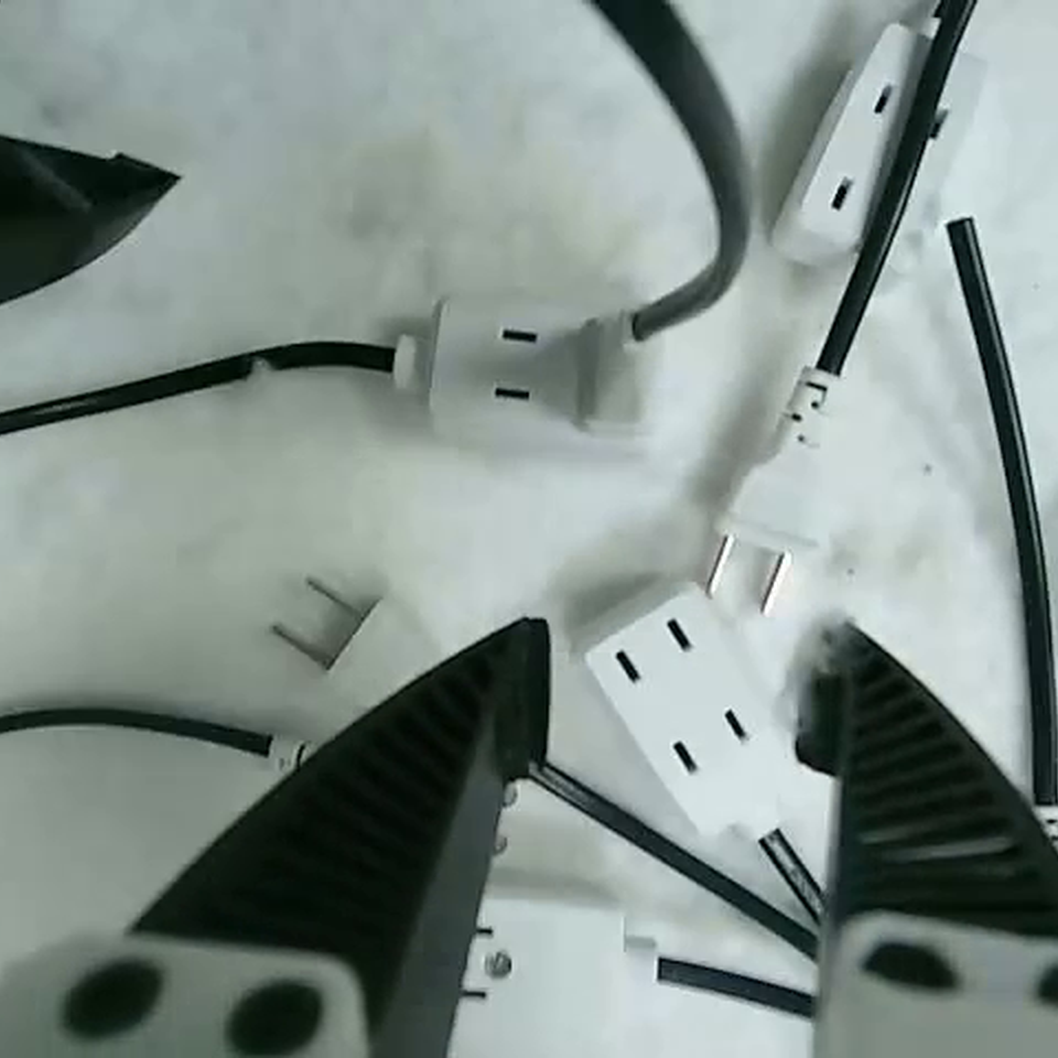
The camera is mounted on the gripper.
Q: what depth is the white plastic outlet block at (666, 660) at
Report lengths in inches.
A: Around 7.5 in.
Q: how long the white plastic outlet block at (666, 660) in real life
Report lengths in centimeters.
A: It measures roughly 5.5 cm.
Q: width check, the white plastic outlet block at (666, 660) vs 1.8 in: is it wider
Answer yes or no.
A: no
